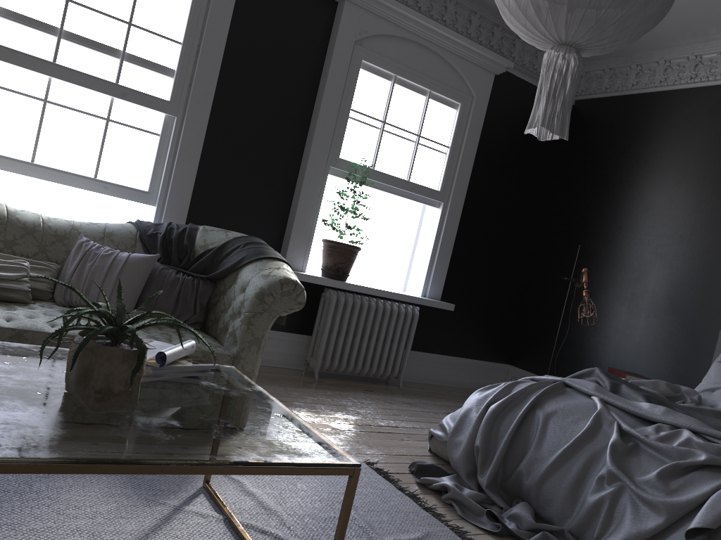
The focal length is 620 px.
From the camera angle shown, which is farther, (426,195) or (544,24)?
(426,195)

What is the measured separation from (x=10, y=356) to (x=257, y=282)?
1864mm

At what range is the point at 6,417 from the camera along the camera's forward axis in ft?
5.21

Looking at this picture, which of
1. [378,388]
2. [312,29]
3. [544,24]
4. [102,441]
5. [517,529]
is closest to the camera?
[102,441]

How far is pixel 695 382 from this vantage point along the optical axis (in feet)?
18.3

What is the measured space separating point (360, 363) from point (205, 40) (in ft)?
10.0

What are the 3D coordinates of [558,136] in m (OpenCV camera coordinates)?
(0.87, -0.64, 2.73)

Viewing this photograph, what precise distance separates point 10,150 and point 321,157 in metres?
2.42

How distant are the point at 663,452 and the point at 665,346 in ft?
10.6

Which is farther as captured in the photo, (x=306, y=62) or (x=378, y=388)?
(x=378, y=388)

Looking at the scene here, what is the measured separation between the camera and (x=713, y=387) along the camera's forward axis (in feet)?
15.5

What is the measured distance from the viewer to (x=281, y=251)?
5616 mm

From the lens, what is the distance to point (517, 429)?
3.57 m

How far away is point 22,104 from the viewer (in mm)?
4389

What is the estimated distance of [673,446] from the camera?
2961mm

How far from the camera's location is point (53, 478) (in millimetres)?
2538

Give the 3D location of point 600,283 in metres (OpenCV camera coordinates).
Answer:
(2.53, 0.01, 6.58)

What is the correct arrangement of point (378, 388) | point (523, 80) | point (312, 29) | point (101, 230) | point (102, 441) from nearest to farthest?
1. point (102, 441)
2. point (101, 230)
3. point (312, 29)
4. point (378, 388)
5. point (523, 80)

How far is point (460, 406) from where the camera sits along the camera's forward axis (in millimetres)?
5930

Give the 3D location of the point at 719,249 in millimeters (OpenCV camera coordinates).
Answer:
(3228, -299, 5607)

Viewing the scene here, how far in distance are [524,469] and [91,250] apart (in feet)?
9.58

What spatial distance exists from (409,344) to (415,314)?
301mm

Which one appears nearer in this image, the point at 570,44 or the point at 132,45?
the point at 570,44
